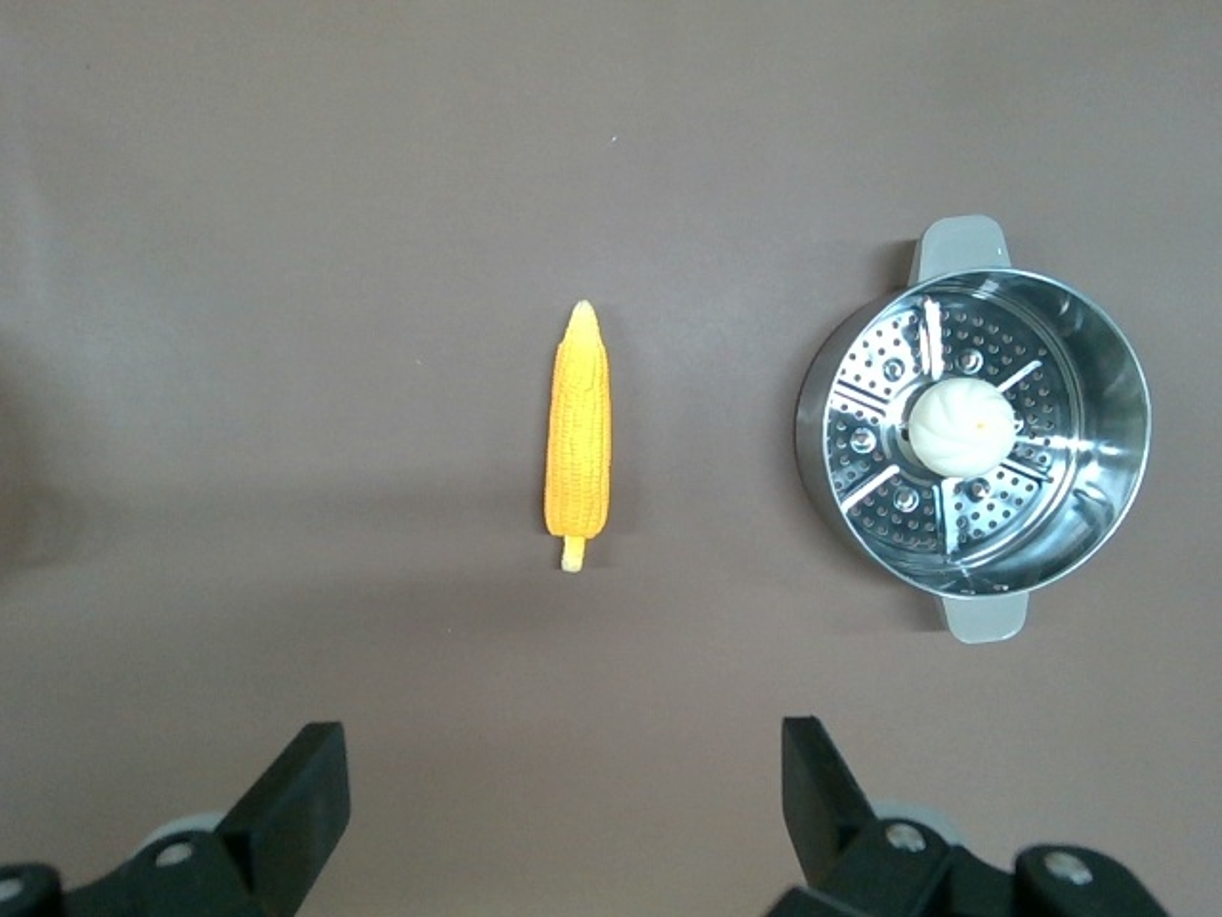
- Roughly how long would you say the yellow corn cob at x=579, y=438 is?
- About 20.5 centimetres.
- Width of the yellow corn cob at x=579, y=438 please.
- About 4.5 centimetres.
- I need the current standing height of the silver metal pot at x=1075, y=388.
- About 7.3 centimetres.
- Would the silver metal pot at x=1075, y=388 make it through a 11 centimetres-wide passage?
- No.
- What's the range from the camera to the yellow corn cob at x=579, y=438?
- About 54.5 centimetres.
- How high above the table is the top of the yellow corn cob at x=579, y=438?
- About 4.7 centimetres.
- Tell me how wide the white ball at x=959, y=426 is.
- About 7.7 centimetres.
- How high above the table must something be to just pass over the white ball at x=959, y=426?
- About 4.2 centimetres.
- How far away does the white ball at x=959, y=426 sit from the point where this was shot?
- About 55.6 centimetres.
